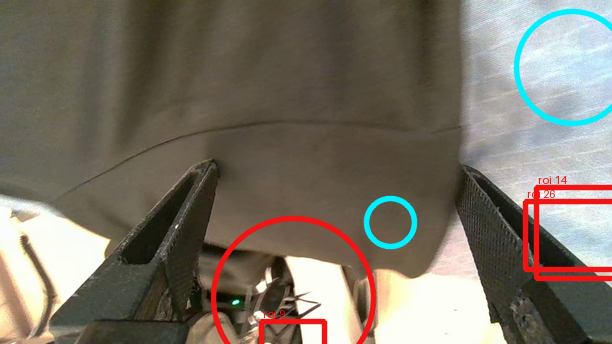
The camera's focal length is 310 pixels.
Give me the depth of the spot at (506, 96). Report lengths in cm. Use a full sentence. From where the picture was taken, the spot at (506, 96) is about 9.4cm away.
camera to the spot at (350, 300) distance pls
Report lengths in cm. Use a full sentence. The distance between the lens and the spot at (350, 300) is 51.2cm.
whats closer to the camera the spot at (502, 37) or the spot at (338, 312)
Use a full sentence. Between the spot at (502, 37) and the spot at (338, 312), the one closer to the camera is the spot at (502, 37).
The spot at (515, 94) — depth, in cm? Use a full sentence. The photo places the spot at (515, 94) at a depth of 9.3cm.
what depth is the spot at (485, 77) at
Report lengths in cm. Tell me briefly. The spot at (485, 77) appears at a camera distance of 9.4cm.
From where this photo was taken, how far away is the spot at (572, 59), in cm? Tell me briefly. The scene depth at the spot at (572, 59) is 8.2cm.
